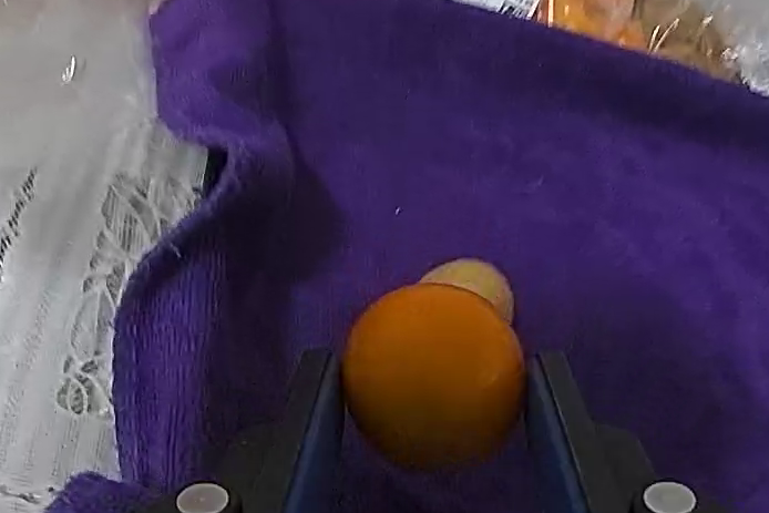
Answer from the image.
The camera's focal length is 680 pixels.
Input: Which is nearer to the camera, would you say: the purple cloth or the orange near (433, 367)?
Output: the orange
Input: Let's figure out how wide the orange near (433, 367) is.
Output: 31mm
